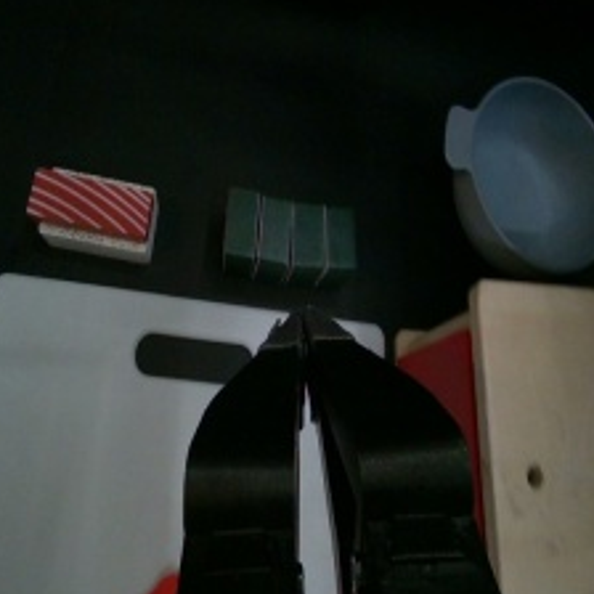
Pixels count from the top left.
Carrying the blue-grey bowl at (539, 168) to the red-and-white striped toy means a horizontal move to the left in the frame.
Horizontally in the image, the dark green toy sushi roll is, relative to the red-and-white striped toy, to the right.
